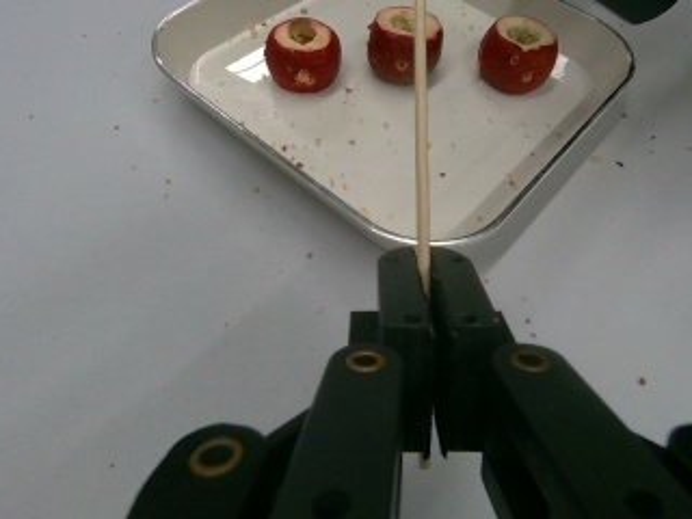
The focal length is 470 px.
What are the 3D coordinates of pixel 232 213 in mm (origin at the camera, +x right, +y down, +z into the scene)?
(-38, -16, 161)

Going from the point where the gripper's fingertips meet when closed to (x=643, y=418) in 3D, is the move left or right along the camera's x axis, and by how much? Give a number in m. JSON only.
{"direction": "right", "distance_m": 0.068}

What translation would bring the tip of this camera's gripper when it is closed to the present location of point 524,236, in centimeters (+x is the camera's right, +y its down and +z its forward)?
(4.6, -1.5, 4.6)

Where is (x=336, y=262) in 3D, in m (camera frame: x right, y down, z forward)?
(-0.003, 0.001, 0.152)

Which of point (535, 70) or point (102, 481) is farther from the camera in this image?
point (535, 70)

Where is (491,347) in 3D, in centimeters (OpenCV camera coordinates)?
(2.3, 1.4, 7.3)

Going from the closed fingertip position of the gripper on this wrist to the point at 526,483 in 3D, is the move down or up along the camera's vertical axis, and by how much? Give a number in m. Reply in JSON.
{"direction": "down", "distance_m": 0.023}

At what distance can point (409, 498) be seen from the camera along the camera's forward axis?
0.117 m

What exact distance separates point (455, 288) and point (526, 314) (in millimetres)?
72

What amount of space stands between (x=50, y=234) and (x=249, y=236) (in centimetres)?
6.3

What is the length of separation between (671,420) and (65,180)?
20.6cm

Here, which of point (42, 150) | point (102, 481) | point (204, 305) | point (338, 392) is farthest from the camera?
point (42, 150)

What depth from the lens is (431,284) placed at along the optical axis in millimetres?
90

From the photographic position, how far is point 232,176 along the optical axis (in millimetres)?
169

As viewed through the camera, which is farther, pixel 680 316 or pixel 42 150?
pixel 42 150

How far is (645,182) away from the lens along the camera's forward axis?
173 millimetres

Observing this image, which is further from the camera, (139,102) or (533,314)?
(139,102)

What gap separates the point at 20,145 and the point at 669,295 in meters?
0.231

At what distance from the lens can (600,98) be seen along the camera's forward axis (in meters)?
0.190

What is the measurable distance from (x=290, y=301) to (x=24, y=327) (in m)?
0.076

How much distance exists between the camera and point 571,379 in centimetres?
6.3

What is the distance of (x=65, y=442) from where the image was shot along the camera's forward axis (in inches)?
4.87

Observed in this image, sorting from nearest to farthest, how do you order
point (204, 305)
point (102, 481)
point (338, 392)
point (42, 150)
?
point (338, 392) → point (102, 481) → point (204, 305) → point (42, 150)

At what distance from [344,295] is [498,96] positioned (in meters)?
0.111

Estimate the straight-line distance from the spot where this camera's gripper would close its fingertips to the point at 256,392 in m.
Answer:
0.053

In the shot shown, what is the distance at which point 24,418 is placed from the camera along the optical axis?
12.6 cm

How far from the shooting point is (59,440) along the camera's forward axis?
124mm
